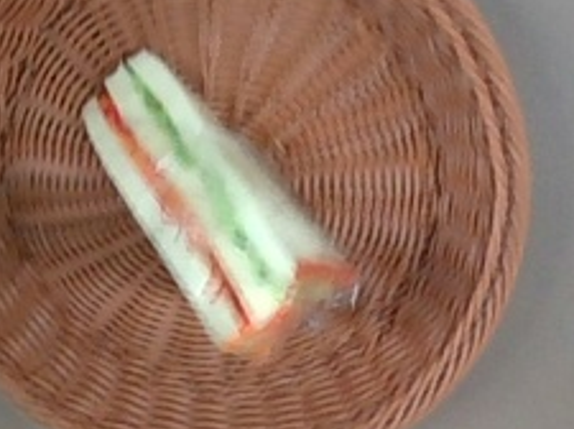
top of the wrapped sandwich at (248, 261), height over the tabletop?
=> 13.3cm
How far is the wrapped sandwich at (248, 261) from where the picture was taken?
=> 39.6cm
